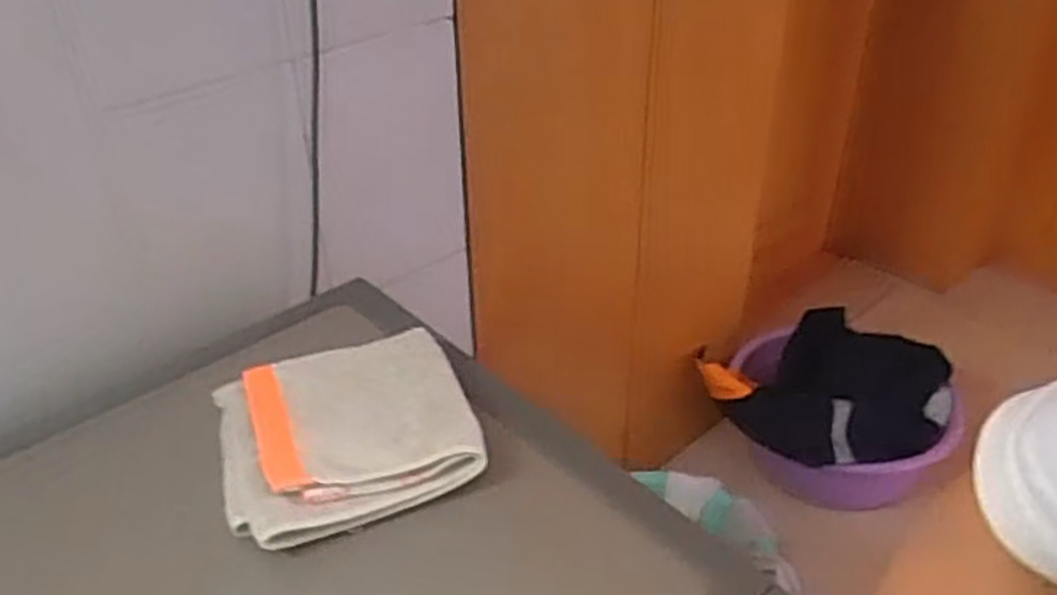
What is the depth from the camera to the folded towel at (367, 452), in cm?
71.1
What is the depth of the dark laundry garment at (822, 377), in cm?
164.3
